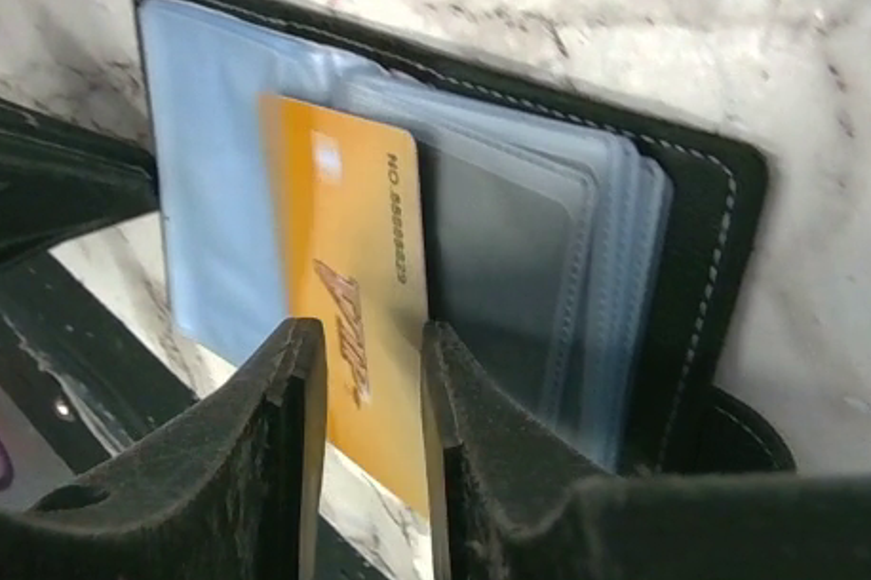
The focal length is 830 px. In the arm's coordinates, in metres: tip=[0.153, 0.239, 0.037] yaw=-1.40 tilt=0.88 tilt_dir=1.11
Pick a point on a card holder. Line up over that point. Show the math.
Card holder: at (717, 172)
Spot straight below the gripper: (423, 311)
Error right in the picture ≈ 0.050 m
Error up in the picture ≈ 0.038 m
Picture right, in the arm's axes = (cos(yaw), sin(yaw)) = (cos(-1.40), sin(-1.40)) = (0.170, -0.985)
Picture up, in the arm's axes = (-sin(yaw), cos(yaw)) = (0.985, 0.170)
Move = error right × picture right + error up × picture up = 0.050 × (0.170, -0.985) + 0.038 × (0.985, 0.170) = (0.046, -0.043) m
Goal = tip + move = (0.153, 0.239) + (0.046, -0.043) = (0.199, 0.196) m
Length of the move = √(0.046² + (-0.043)²) = 0.063 m
Lined up to begin with (within 0.02 m)? 0.063 ≥ 0.02, so no
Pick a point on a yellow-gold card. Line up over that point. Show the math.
Yellow-gold card: at (343, 160)
Spot straight below the gripper: (423, 311)
Error right in the picture ≈ -0.021 m
Error up in the picture ≈ 0.026 m
Picture right, in the arm's axes = (cos(yaw), sin(yaw)) = (cos(-1.40), sin(-1.40)) = (0.170, -0.985)
Picture up, in the arm's axes = (-sin(yaw), cos(yaw)) = (0.985, 0.170)
Move = error right × picture right + error up × picture up = -0.021 × (0.170, -0.985) + 0.026 × (0.985, 0.170) = (0.022, 0.025) m
Goal = tip + move = (0.153, 0.239) + (0.022, 0.025) = (0.175, 0.264) m
Length of the move = √(0.022² + 0.025²) = 0.033 m
Lined up to begin with (within 0.02 m)? 0.033 ≥ 0.02, so no
